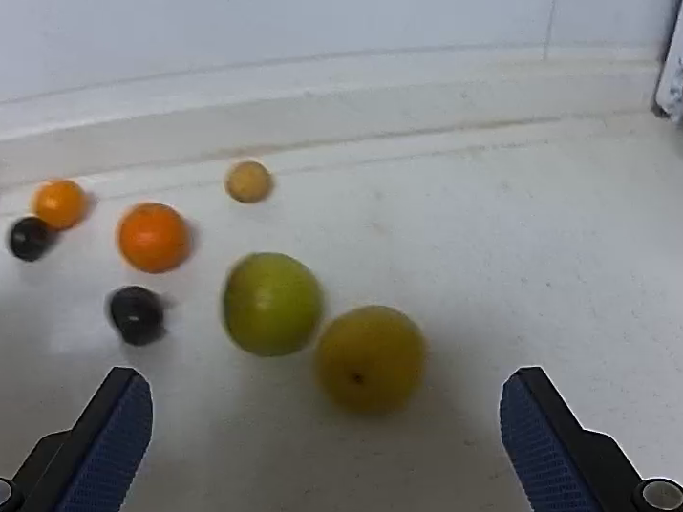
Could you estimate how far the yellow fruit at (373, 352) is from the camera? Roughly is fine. Somewhere near 0.24 m.
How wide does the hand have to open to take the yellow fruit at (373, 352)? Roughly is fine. Just about 0.05 m.
